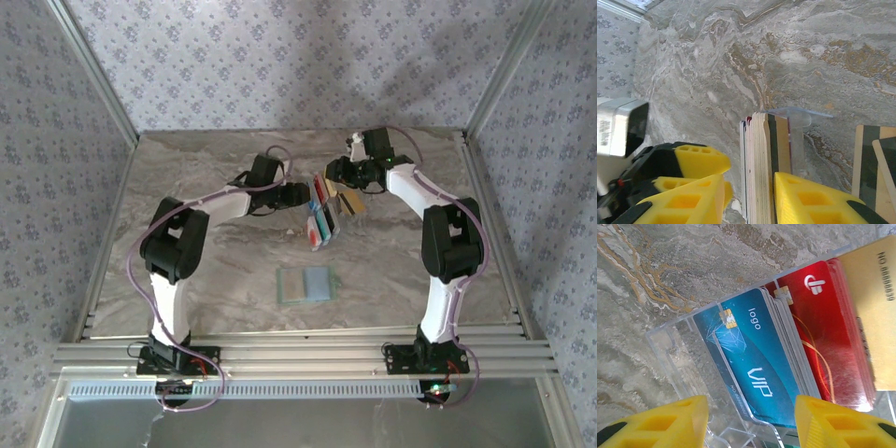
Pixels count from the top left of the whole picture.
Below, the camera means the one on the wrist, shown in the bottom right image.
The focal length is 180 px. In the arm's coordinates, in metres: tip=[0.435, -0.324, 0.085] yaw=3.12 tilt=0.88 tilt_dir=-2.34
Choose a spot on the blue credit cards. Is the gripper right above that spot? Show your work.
Blue credit cards: pixel (756, 369)
Spot straight below the gripper: (698, 391)
Offset right in the image ≈ 0.012 m
Offset up in the image ≈ 0.017 m
Image right, in the arm's axes = (cos(yaw), sin(yaw)) = (cos(3.12), sin(3.12)) = (-1.000, 0.022)
Image up, in the arm's axes = (-sin(yaw), cos(yaw)) = (-0.022, -1.000)
Move = offset right · image right + offset up · image up = 0.012 · (-1.000, 0.022) + 0.017 · (-0.022, -1.000) = (-0.012, -0.017) m
Target = tip + move = (0.435, -0.324) + (-0.012, -0.017) = (0.423, -0.341) m
Length of the move = √((-0.012)² + (-0.017)²) = 0.021 m
Lined up (within 0.02 m)? 0.021 ≥ 0.02, so no
